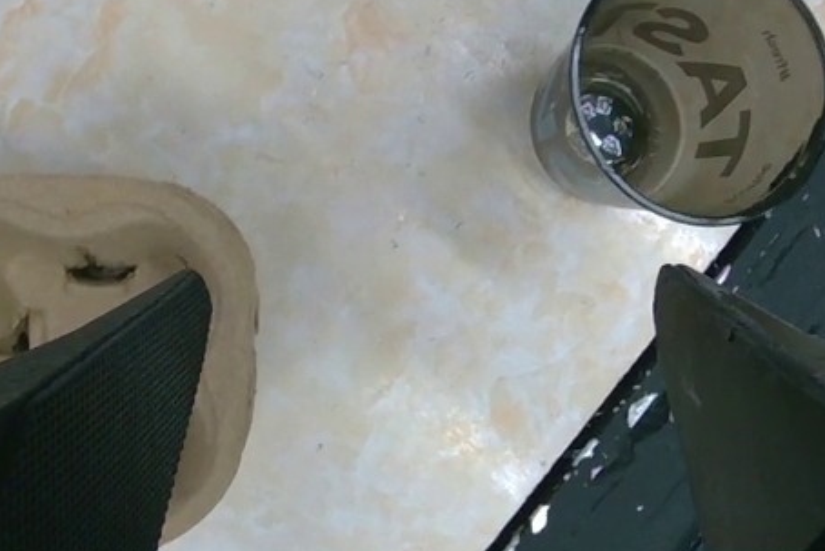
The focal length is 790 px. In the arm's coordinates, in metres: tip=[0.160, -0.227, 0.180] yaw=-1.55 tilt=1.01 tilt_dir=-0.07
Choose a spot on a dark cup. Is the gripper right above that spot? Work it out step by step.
Dark cup: at (682, 106)
Going straight down, the gripper lands at: (370, 289)
Gap right in the picture ≈ 0.127 m
Gap up in the picture ≈ 0.075 m
Picture right, in the arm's axes = (cos(yaw), sin(yaw)) = (cos(-1.55), sin(-1.55)) = (0.021, -1.000)
Picture up, in the arm's axes = (-sin(yaw), cos(yaw)) = (1.000, 0.021)
Move = gap right * picture right + gap up * picture up = 0.127 * (0.021, -1.000) + 0.075 * (1.000, 0.021) = (0.078, -0.125) m
Goal = tip + move = (0.160, -0.227) + (0.078, -0.125) = (0.238, -0.352) m
Length of the move = sqrt(0.078^2 + (-0.125)^2) = 0.147 m
Lined up (within 0.02 m)? 0.147 >= 0.02, so no
